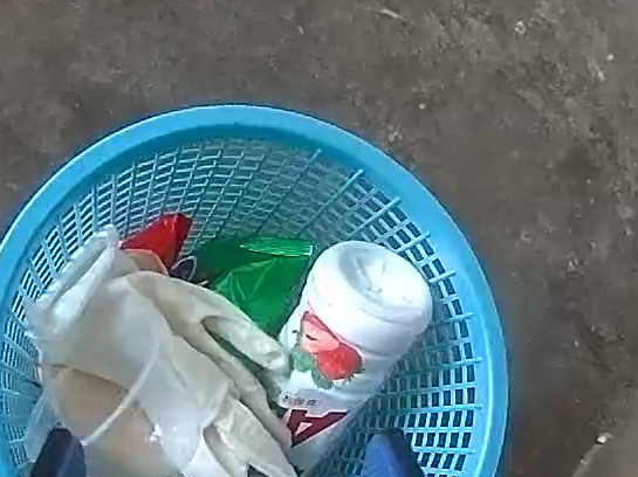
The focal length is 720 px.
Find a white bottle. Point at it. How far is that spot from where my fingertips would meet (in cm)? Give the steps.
Where the fingertips would meet: at (215, 466), depth ≈ 13.1 cm
White bottle: at (351, 329), depth ≈ 34.0 cm
Ahead = object depth - fingertip depth = 34.0 - 13.1 = 20.9 cm
Right of the fingertips ≈ 6.5 cm
Down from the fingertips ≈ -1.1 cm
Total distance = sqrt(ahead^2 + right^2 + down^2) = sqrt(20.9^2 + 6.5^2 + (-1.1)^2) = 21.9 cm
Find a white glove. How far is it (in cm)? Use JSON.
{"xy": [170, 370], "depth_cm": 35.5}
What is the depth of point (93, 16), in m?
0.566
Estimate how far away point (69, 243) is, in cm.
34.4
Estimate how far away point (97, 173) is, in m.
0.314
